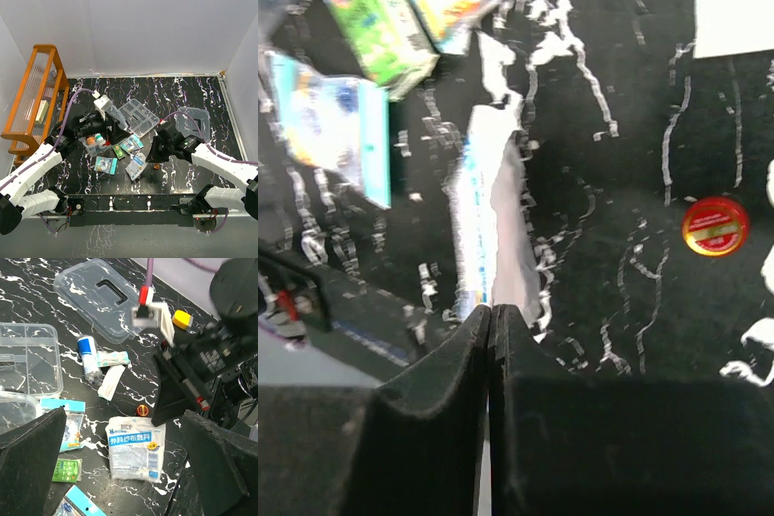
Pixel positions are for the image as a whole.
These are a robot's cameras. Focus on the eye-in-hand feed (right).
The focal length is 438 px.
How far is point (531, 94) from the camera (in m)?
0.21
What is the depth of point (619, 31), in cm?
17.3
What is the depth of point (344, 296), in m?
0.40
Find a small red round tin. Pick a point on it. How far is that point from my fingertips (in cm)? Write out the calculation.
Where the fingertips would meet: pixel (492, 311), depth ≈ 14.9 cm
Small red round tin: pixel (715, 226), depth ≈ 18.2 cm
Ahead = object depth − fingertip depth = 18.2 − 14.9 = 3.3 cm
Right of the fingertips ≈ 9.2 cm
Down from the fingertips ≈ -3.2 cm
Total distance = √(ahead² + right² + down²) = √(3.3² + 9.2² + (-3.2)²) = 10.3 cm
